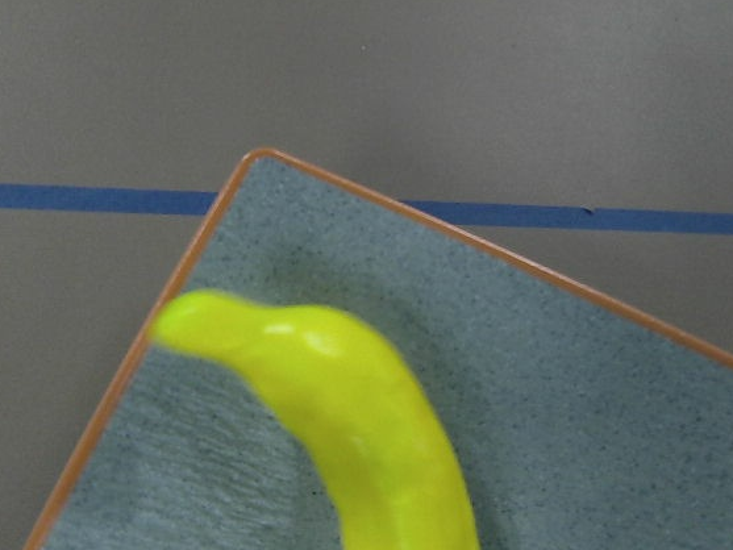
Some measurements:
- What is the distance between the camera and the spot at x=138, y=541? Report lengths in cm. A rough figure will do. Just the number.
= 17
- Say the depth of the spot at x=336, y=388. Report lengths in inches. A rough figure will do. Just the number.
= 6
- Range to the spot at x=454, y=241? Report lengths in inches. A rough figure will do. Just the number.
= 8
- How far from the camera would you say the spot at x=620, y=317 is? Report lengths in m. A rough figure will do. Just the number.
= 0.20
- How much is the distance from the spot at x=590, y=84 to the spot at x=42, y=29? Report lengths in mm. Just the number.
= 244
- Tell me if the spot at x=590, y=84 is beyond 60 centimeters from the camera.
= Nope
